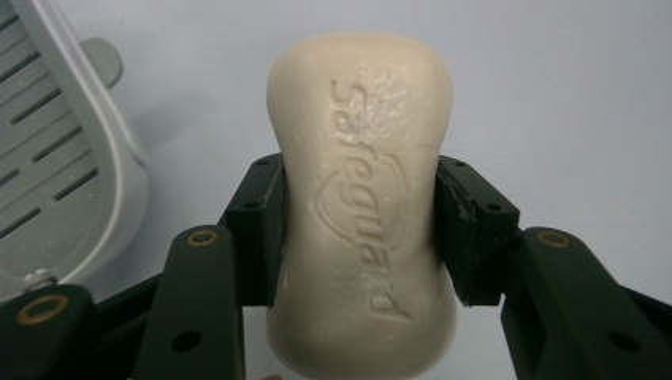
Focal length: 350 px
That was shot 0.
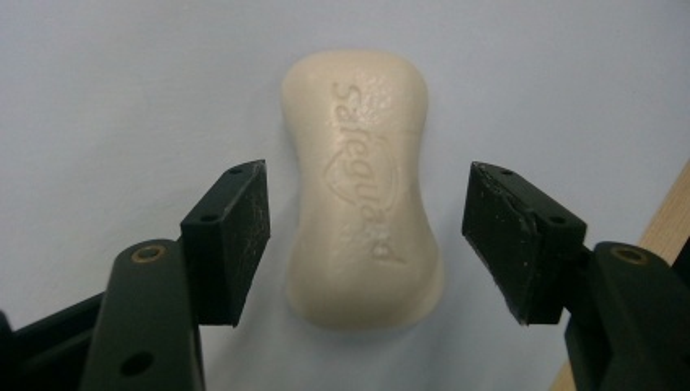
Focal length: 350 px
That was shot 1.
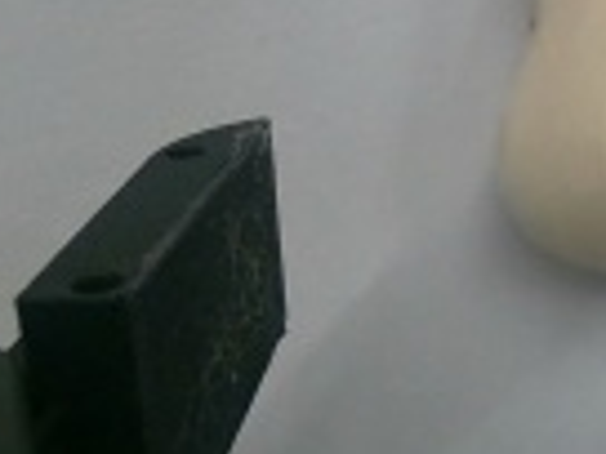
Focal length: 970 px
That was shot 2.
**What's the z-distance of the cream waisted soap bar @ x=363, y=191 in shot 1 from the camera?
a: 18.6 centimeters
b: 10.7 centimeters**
b

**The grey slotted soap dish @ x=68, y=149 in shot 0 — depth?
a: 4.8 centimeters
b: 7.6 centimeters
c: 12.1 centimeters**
c

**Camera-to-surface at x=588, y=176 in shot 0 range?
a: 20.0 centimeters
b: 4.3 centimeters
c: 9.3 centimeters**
a

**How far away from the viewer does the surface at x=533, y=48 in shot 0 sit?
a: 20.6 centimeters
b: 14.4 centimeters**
a

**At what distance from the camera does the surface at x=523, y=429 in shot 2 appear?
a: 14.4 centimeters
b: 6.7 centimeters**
a

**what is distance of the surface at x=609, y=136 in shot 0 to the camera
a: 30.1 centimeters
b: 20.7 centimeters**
b

